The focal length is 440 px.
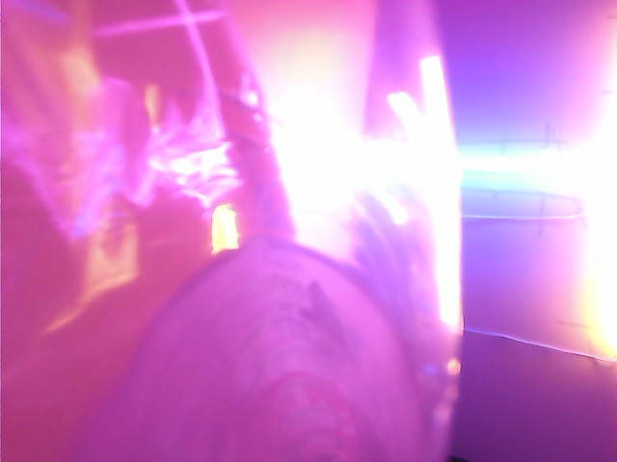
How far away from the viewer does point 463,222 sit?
162.3cm

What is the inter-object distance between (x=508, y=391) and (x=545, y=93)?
103.7cm

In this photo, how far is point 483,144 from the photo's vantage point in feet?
5.204

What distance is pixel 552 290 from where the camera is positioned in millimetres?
1488

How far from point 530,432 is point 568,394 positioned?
0.188 m

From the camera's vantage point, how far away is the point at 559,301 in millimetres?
1477

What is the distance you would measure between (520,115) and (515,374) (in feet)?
2.974

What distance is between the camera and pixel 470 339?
5.253ft

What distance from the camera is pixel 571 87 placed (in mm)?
1469

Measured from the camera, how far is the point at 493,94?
5.173 feet

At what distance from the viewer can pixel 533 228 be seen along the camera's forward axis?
1.518 m

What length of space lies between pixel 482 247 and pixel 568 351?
432 mm

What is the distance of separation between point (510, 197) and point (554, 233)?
0.185 m

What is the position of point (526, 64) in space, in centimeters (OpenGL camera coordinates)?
(73.9, 57.6, -153.0)

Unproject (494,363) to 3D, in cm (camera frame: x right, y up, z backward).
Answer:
(63.9, -47.6, -156.5)

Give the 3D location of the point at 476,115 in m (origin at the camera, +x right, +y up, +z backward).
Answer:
(0.591, 0.417, -1.599)

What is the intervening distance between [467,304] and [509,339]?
0.179m

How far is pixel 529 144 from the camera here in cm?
151.9
